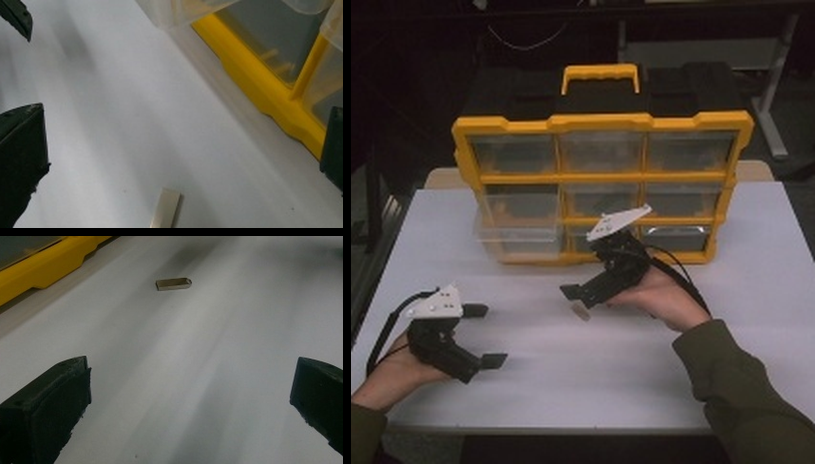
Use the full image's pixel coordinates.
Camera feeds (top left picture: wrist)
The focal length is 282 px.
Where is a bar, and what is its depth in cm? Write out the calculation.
Position in the image: (163, 225)
Endpoints: (153, 216), (176, 223)
Span in pixels = sqrt((176 - 153)^2 + (223 - 216)^2) = 24 px
Actual span: about 1.4 cm
Depth = focal length * actual span / span in pixels = 282 * 1.4 / 24 = 16.4 cm
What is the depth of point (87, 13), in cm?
30.8
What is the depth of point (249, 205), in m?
0.174
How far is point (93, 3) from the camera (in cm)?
31.7
